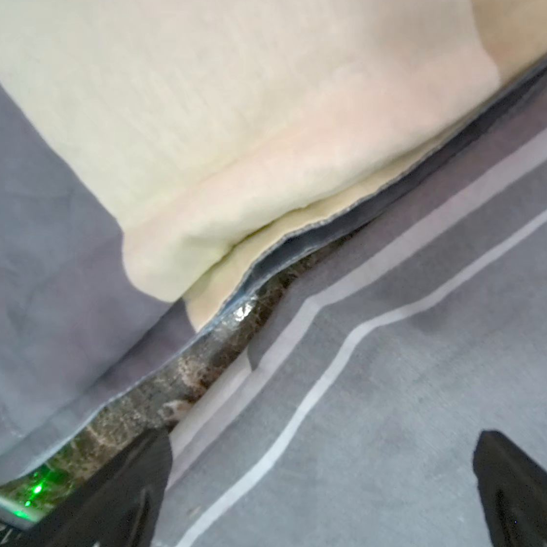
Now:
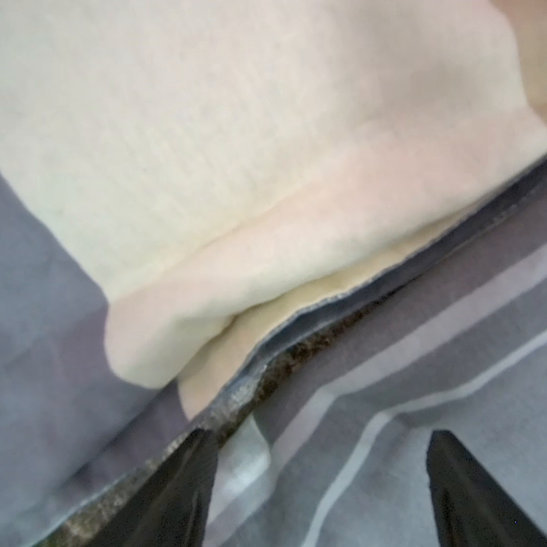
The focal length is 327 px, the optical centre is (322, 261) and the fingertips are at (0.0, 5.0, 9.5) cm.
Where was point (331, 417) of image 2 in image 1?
[317, 325]
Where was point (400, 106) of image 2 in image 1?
[371, 49]
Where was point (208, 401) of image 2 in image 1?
[212, 315]
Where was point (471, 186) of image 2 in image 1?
[431, 120]
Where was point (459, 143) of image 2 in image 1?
[422, 82]
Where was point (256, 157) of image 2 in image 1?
[246, 97]
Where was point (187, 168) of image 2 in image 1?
[186, 108]
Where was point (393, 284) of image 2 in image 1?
[369, 215]
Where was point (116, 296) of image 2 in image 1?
[129, 225]
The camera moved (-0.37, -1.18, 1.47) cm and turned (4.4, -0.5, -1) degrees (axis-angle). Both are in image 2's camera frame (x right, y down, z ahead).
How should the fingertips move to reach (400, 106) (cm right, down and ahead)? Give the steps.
Match in image 1: (371, 49)
Lens distortion: small
Corrected for the turn = (371, 49) rotated by (-4.4, 0.5, 1) degrees = (375, 84)
Parallax in x = 375 − 400 = -25 px
Pixels from centre = 375 − 322 = 53 px
Depth = (focal length × move right − pixels from centre × move ahead) / parallax = (327 × (-0.37) − 53 × 1.47) / (-25) = (-120.99 − 77.91) / (-25) = -198.9 / (-25) = 8.0 cm
Right of the camera ≈ 1.9 cm
Down from the camera ≈ -3.5 cm
Offset = (right, down, depth) − fingertips = (1.9, -3.5, 8.0) − (0.0, 5.0, 9.5) = (1.9, -8.5, -1.5) cm
Between the fingers? no
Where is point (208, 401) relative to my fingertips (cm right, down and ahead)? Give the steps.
Match in image 1: (212, 315)
Lens distortion: small, but non-square pixels can throw off triangulation
Estimated depth ≈ 8.8 cm
Right of the camera ≈ -3.1 cm
Down from the camera ≈ 3.5 cm
Offset = (right, down, depth) − fingertips = (-3.1, 3.5, 8.8) − (0.0, 5.0, 9.5) = (-3.1, -1.5, -0.7) cm
Between the fingers? maybe
